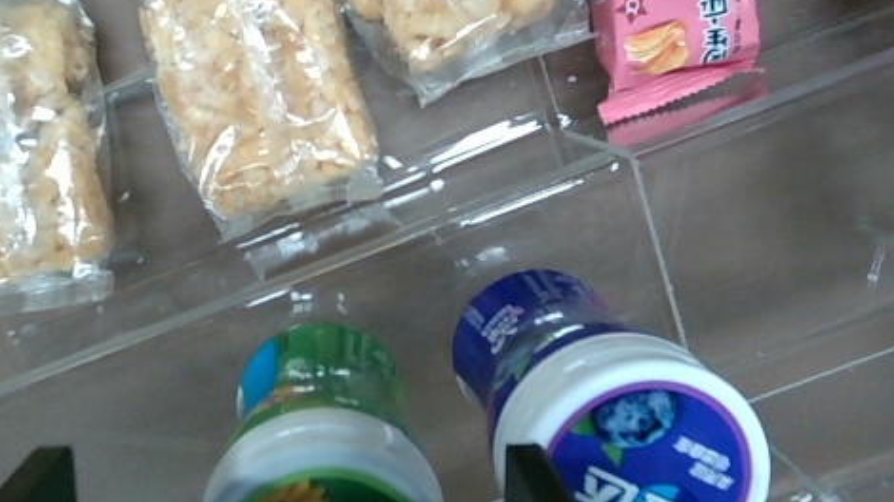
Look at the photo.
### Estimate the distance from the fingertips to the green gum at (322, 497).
11 millimetres

